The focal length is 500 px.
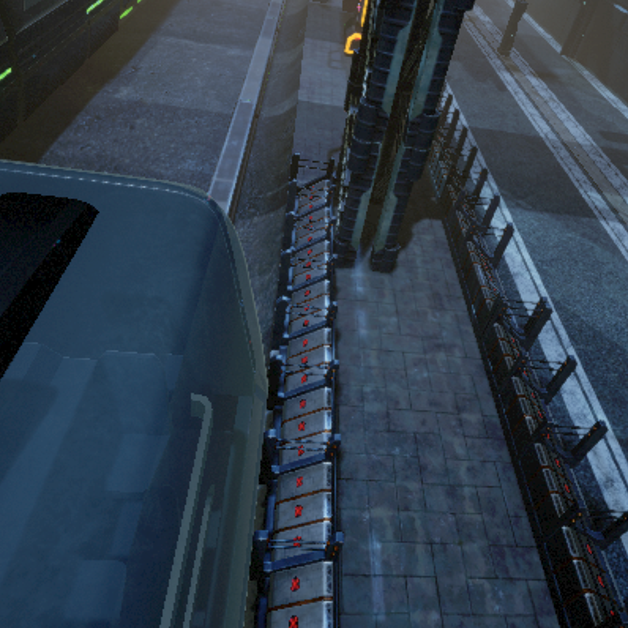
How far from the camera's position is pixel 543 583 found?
22.9ft

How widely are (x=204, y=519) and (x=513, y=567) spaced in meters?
4.81

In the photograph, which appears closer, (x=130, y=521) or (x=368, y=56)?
(x=130, y=521)

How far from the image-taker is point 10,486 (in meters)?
3.93

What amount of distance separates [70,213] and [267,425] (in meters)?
5.51

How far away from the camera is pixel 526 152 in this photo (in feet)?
53.2

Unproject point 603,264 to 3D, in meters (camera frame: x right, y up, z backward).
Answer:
(7.38, 1.30, -12.26)

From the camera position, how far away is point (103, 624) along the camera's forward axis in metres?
3.02

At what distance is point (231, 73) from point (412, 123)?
563 inches

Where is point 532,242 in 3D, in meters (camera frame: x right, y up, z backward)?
(5.66, 1.89, -12.53)

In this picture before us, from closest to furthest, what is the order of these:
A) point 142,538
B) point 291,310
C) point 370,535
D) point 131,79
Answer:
point 142,538 < point 370,535 < point 291,310 < point 131,79

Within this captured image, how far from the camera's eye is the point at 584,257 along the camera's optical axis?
1235cm

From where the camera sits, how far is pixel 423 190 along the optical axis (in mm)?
13593

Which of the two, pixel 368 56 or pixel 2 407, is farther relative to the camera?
pixel 368 56

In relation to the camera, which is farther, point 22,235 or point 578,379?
point 578,379

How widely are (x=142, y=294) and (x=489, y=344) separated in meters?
6.76

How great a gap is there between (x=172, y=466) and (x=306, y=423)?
2.18m

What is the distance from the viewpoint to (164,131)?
16.0m

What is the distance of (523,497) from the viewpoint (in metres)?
7.75

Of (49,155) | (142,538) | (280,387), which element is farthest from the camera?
(49,155)

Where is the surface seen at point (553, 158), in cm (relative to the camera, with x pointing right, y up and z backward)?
(814, 531, -1615)

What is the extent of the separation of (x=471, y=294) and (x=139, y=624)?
26.2 feet

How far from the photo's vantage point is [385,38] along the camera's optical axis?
7.41 m
